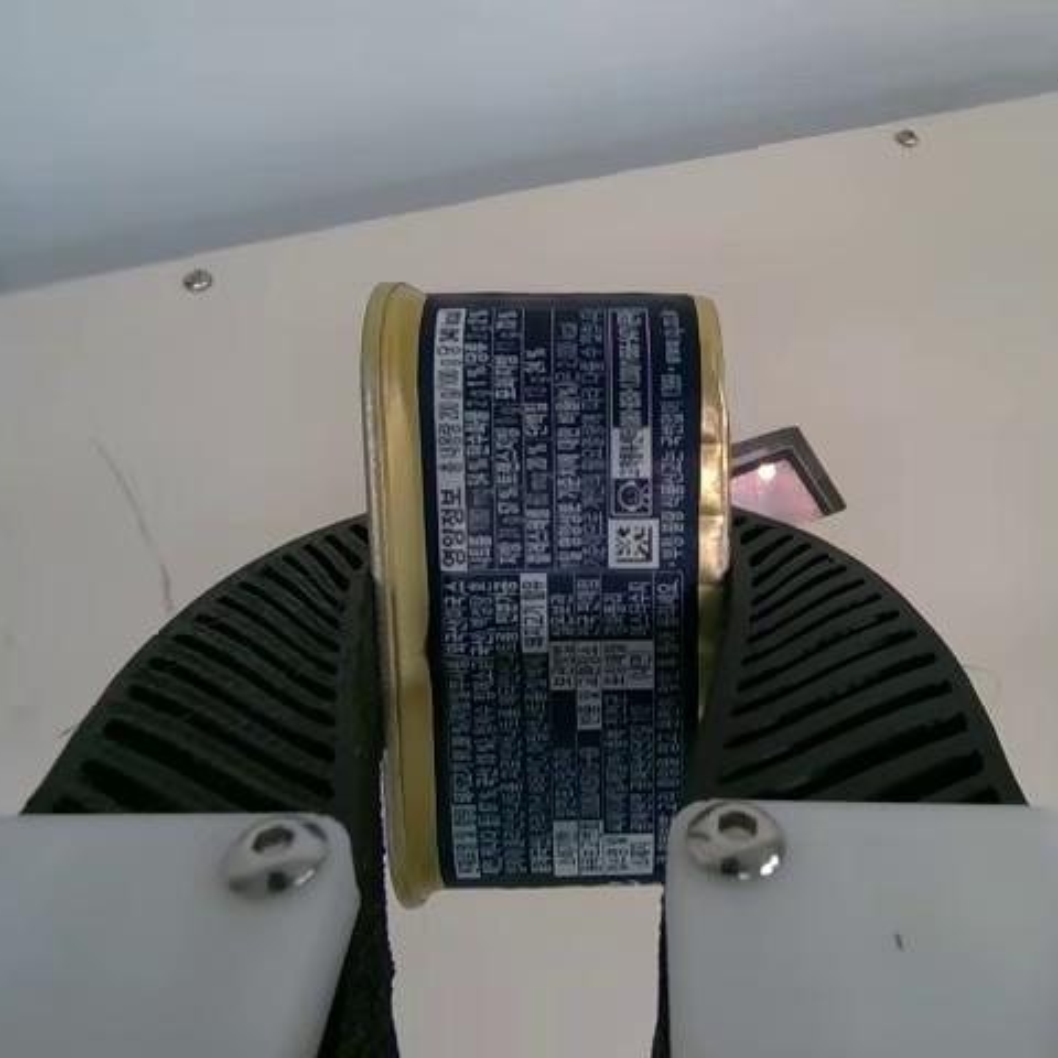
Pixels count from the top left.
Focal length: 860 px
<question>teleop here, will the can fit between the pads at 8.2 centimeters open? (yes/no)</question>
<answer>yes</answer>
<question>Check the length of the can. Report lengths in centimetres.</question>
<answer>8.1 centimeters</answer>
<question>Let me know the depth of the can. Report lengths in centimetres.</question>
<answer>11.2 centimeters</answer>
